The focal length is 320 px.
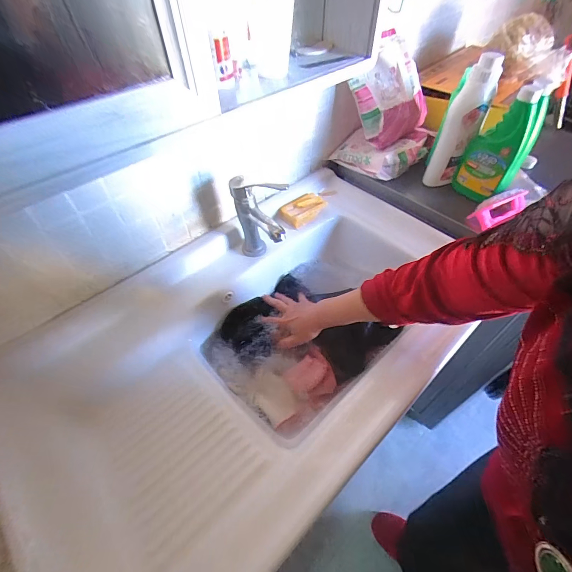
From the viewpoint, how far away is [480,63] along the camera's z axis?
1.963ft

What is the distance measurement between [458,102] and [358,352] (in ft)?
1.75

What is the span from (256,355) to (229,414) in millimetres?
141

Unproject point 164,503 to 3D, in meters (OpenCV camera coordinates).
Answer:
(-0.160, 0.286, 0.420)

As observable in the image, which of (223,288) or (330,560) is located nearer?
(223,288)

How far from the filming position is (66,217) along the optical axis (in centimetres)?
44.9

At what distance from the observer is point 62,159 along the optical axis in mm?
309

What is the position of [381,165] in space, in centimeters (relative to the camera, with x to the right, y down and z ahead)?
(21.6, -27.1, 71.8)

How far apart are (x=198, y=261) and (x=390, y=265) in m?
0.43

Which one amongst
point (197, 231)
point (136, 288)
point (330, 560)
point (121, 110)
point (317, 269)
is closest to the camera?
point (121, 110)

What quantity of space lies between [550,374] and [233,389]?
46.7 cm

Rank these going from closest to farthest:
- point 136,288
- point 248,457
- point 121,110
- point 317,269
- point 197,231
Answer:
point 121,110 < point 248,457 < point 136,288 < point 197,231 < point 317,269

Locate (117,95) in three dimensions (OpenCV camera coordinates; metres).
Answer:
(-0.165, -0.186, 0.312)

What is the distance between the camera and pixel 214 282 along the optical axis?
618mm

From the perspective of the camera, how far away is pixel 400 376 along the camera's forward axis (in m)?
0.50

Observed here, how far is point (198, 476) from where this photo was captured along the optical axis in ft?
1.45

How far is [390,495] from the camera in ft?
3.50

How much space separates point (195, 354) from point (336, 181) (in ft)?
1.76

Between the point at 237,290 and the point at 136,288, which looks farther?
the point at 237,290

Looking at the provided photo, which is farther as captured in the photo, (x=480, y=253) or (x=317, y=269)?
(x=317, y=269)

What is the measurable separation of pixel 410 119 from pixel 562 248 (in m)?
0.64

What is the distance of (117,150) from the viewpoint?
33.9cm

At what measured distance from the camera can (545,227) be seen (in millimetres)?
259
